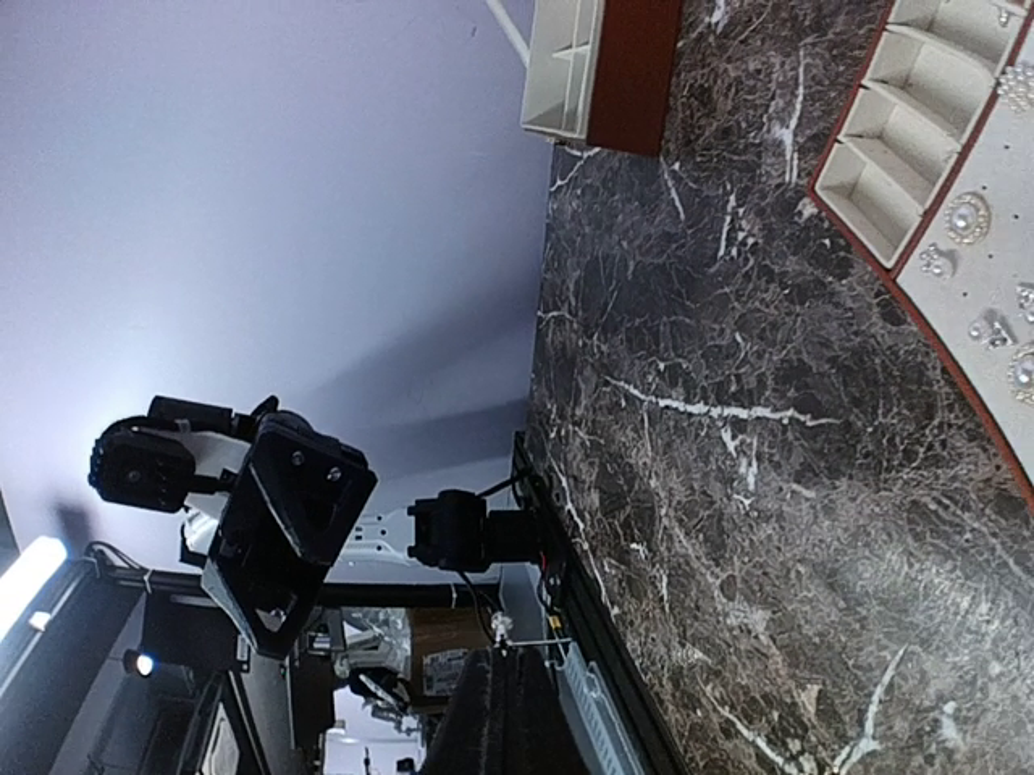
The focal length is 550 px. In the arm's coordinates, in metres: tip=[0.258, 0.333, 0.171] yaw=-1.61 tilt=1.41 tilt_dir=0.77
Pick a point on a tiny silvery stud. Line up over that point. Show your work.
Tiny silvery stud: pixel (966, 217)
Where the gripper would land: (979, 578)
Gap right in the image ≈ 0.039 m, ignoring height (the point only appears left of the landing spot because of the viewpoint)
Gap up in the image ≈ 0.102 m
Image right, in the arm's axes = (cos(yaw), sin(yaw)) = (cos(-1.61), sin(-1.61)) = (-0.039, -0.999)
Image up, in the arm's axes = (-sin(yaw), cos(yaw)) = (0.999, -0.039)
Move = gap right × image right + gap up × image up = 0.039 × (-0.039, -0.999) + 0.102 × (0.999, -0.039) = (0.100, -0.043) m
Goal = tip + move = (0.258, 0.333) + (0.100, -0.043) = (0.358, 0.290) m
Distance to move = √(0.100² + (-0.043)²) = 0.109 m
Lined up before the move (within 0.02 m)? 0.109 ≥ 0.02, so no
